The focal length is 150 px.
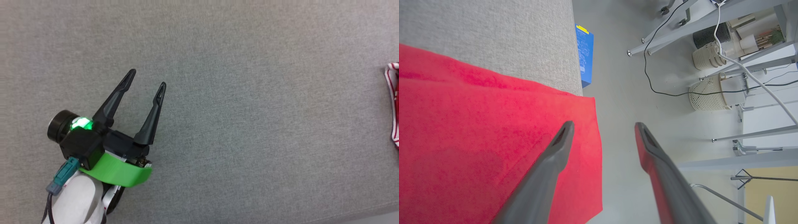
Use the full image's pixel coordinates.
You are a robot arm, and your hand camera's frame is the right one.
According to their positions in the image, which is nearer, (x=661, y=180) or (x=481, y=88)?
(x=661, y=180)

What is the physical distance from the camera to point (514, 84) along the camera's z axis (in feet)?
0.52

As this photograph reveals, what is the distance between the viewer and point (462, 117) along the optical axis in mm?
125

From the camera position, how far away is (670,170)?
72mm

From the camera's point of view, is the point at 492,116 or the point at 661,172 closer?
the point at 661,172

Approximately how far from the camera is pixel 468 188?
12.0cm

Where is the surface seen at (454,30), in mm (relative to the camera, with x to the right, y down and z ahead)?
(-124, -71, 126)

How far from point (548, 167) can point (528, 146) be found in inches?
3.87

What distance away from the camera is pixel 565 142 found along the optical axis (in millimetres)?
90

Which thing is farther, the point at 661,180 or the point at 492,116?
the point at 492,116

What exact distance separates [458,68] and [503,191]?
115 mm

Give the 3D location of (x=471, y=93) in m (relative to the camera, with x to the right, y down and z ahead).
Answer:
(-0.112, -0.016, 0.132)

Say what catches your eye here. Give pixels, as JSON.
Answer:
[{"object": "smooth grey floor", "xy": [623, 78]}, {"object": "trailing black cable", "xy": [670, 94]}, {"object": "blue box", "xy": [585, 55]}]

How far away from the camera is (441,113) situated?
11.6 centimetres

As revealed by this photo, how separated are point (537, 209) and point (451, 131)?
0.378 ft

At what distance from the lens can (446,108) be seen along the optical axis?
11.9 cm

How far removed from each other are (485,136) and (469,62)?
6.7 cm

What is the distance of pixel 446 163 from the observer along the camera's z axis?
0.373ft
